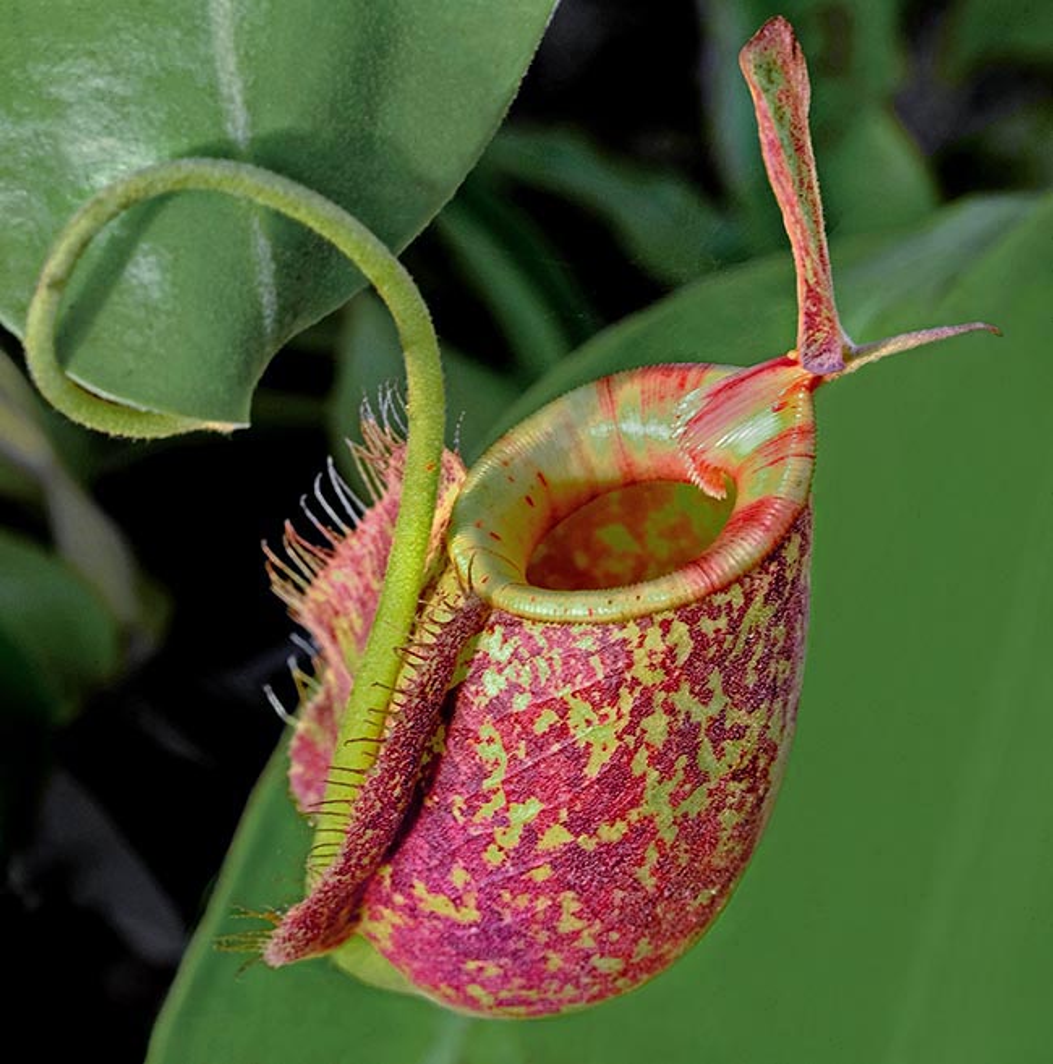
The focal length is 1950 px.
Which would measure longer end to end, the pitcher mouth @ 637,494 or the red mottled pitcher @ 572,659?
Answer: the red mottled pitcher
the red mottled pitcher @ 572,659, width
I need it in cm. Roughly is fine.
Answer: 5cm
What's the depth of the pitcher mouth @ 637,494 in this frame? I need it in cm. Roughly is fine.
Answer: 19cm
Taking depth into account, what's the distance between the green tendril @ 153,426 and the red mottled pitcher @ 572,659? I need it in cm. Roughly is fine.
Answer: 5cm
